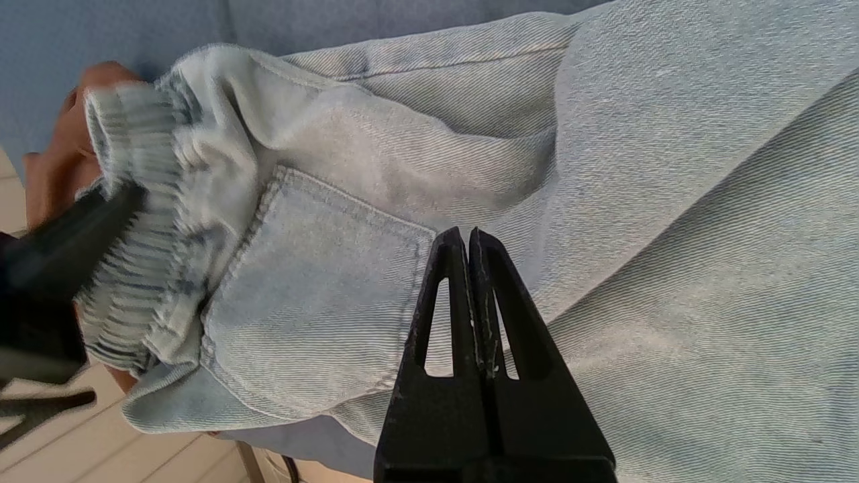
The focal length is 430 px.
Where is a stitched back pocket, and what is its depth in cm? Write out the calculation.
Position in the image: (309, 316)
Edge pixels: (269, 413), (364, 202)
Span in the image = sqrt((364 - 269)^2 + (413 - 202)^2) = 231 px
Actual span: about 12.5 cm
Distance = focal length * actual span / span in the image = 430 * 12.5 / 231 = 23.3 cm
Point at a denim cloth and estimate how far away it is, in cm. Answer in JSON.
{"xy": [627, 131], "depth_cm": 13.3}
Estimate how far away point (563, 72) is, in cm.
15.6
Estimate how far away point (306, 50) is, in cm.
23.7
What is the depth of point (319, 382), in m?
0.218
